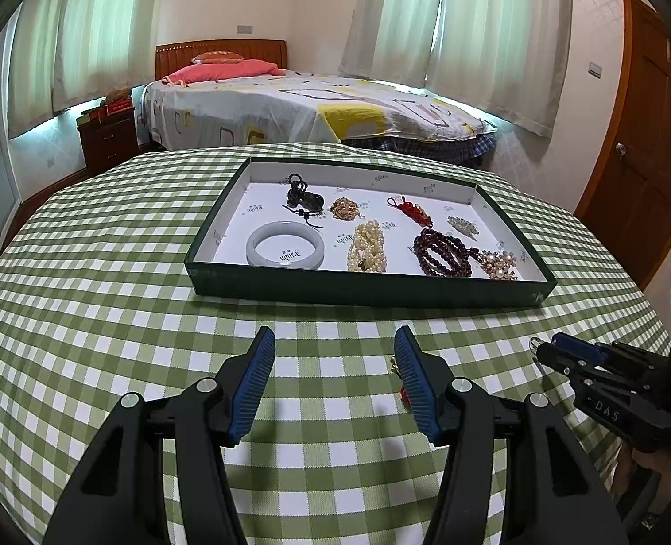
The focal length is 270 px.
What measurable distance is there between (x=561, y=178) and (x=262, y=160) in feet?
5.847

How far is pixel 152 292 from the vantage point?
189 mm

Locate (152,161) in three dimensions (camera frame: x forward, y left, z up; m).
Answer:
(0.384, 0.333, 0.199)

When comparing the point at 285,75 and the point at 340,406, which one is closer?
the point at 340,406

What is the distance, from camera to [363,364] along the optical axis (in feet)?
0.564

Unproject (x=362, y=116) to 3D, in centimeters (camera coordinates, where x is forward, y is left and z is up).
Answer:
(58.3, -6.5, 37.7)

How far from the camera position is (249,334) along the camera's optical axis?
178mm

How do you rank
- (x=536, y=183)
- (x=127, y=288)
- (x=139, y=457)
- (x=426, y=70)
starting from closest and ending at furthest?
(x=139, y=457) < (x=127, y=288) < (x=536, y=183) < (x=426, y=70)

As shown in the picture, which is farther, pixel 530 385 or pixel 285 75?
pixel 285 75

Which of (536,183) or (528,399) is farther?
(536,183)

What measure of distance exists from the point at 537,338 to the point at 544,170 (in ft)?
5.548

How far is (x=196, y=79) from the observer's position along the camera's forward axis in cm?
137.0

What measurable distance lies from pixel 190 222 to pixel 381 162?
12.24 inches

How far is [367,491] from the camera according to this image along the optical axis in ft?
0.363

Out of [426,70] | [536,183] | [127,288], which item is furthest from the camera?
[426,70]

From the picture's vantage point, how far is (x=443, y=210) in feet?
1.126

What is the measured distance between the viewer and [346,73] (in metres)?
1.807

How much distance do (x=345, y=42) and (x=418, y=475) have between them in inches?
103.37

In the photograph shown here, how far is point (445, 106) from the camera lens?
1.271 meters

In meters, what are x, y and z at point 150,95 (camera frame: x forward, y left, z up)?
(1.286, 1.307, 1.233)

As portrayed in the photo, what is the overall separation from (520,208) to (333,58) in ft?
7.679

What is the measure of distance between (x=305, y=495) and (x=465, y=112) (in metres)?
1.799

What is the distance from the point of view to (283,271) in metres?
0.177
